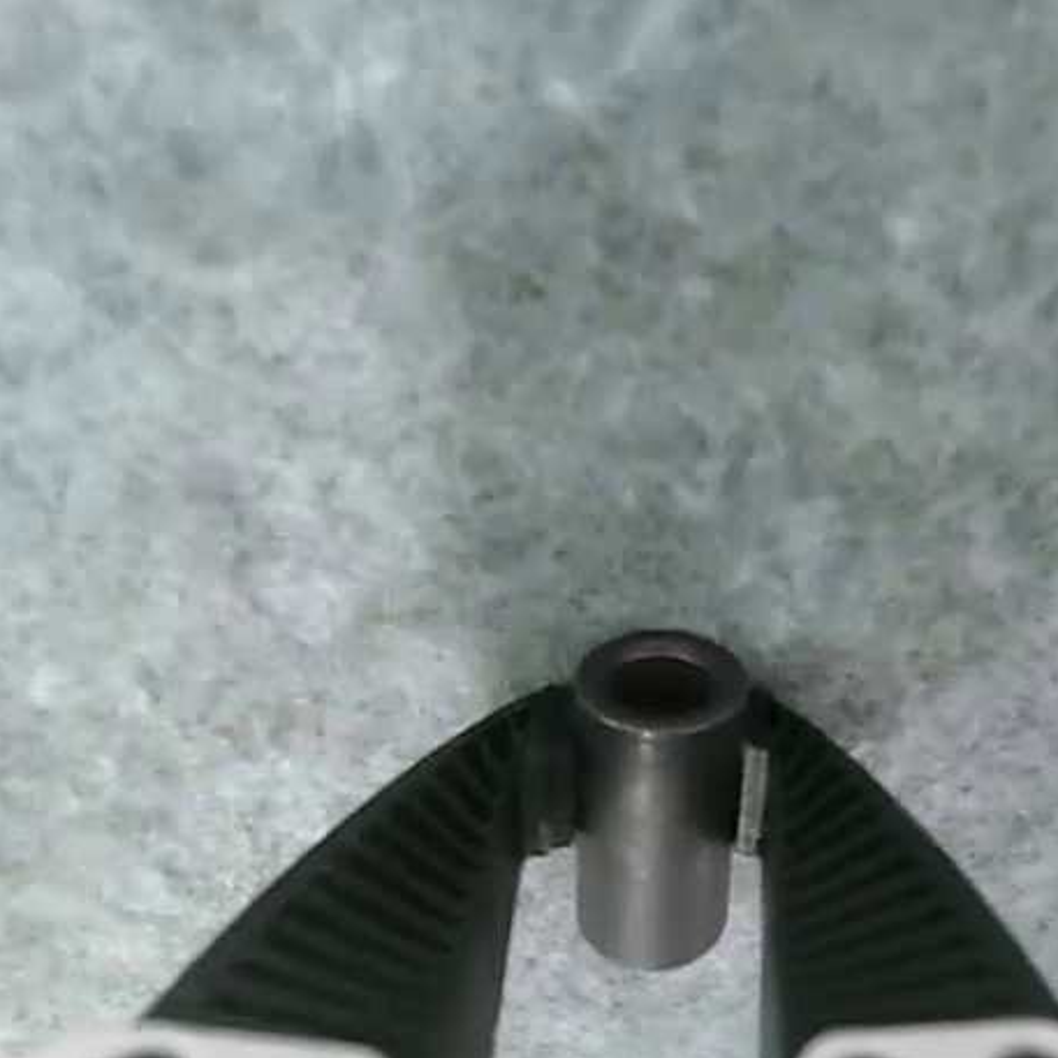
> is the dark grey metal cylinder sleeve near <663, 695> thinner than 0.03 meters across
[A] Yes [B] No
A
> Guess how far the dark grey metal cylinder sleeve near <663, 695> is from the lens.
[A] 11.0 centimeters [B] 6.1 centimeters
A
